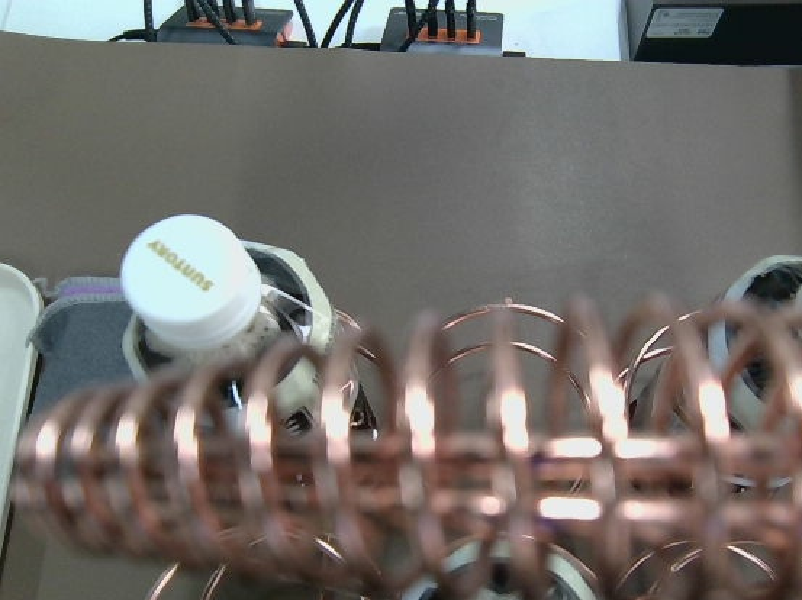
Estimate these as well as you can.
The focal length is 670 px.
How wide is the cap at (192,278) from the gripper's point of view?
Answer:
Measured across, the cap at (192,278) comes to 3.0 cm.
